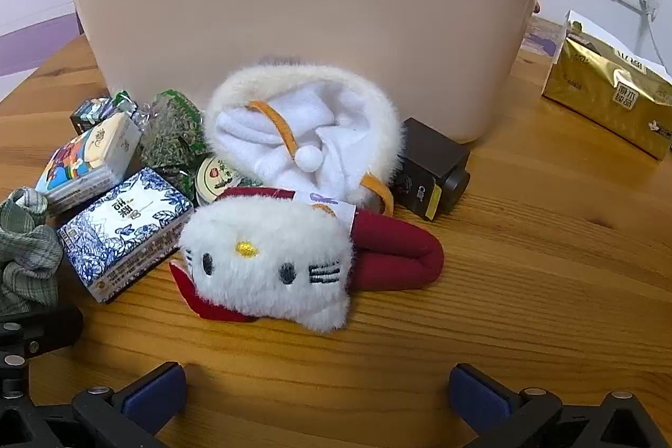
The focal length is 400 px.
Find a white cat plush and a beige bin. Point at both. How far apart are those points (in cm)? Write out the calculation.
White cat plush: at (258, 256), depth ≈ 13.7 cm
Beige bin: at (426, 14), depth ≈ 15.4 cm
Difference across the image ≈ 13.9 cm
Depth difference = 15.4 - 13.7 = 1.7 cm
Total distance = √(difference across the image² + depth difference²) = √(13.9² + 1.7²) = 14.0 cm
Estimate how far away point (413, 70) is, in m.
0.186
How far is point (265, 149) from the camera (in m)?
0.176
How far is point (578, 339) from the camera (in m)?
0.162
